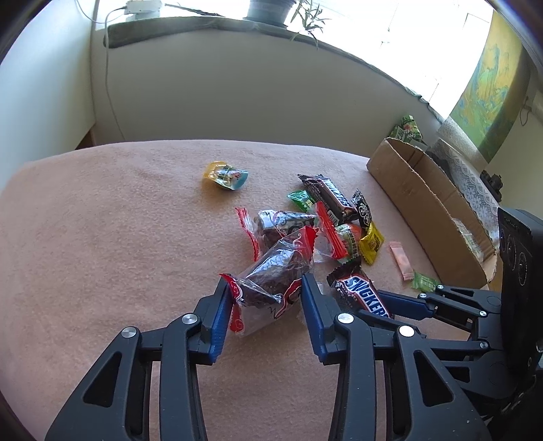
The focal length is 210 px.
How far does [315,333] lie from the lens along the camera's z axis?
78 millimetres

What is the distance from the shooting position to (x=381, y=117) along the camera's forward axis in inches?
28.13

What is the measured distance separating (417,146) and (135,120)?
3.720ft

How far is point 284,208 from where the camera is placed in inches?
8.13

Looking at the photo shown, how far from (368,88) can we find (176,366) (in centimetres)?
88.0

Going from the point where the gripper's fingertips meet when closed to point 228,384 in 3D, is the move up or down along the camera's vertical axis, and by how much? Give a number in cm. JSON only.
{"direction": "down", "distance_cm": 6.4}

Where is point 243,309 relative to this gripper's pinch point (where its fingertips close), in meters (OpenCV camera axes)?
(-0.013, 0.010, -0.025)

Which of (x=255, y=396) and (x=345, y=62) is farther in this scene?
(x=345, y=62)

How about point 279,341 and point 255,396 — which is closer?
point 255,396

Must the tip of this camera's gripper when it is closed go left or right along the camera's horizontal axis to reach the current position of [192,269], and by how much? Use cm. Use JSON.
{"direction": "left", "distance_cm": 5.5}

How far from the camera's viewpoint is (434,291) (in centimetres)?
14.1

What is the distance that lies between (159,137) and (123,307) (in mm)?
621

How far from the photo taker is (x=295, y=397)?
102 mm

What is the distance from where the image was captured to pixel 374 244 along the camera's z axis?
192 mm

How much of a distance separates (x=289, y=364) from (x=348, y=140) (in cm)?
87.7

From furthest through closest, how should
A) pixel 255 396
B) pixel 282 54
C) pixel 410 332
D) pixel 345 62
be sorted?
pixel 345 62, pixel 282 54, pixel 255 396, pixel 410 332

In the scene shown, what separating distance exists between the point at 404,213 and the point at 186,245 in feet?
0.903

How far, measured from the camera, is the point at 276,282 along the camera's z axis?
11.4cm

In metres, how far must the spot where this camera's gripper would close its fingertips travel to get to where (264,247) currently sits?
0.031

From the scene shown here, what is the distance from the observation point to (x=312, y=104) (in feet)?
2.047

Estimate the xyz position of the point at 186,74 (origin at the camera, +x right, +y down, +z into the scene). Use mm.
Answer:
(-227, -421, 438)

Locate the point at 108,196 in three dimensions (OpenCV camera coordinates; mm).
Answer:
(-155, -28, 159)

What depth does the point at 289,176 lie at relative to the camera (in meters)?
0.241

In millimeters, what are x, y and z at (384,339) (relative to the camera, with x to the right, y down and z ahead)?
(48, 47, 66)

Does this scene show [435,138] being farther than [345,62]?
Yes

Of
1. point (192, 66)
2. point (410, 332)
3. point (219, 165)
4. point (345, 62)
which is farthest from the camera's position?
point (345, 62)

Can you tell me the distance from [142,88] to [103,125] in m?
0.181
